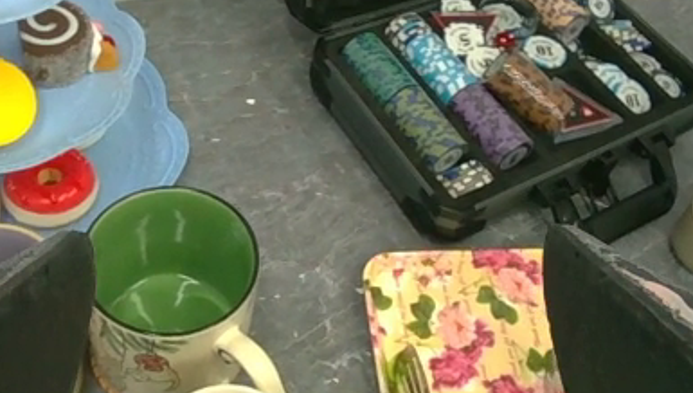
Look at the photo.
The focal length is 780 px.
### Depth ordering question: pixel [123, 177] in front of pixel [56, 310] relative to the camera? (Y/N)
N.

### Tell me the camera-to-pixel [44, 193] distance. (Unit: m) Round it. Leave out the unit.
0.55

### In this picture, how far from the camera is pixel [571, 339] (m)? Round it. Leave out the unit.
0.13

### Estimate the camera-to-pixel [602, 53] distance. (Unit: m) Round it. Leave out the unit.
0.74

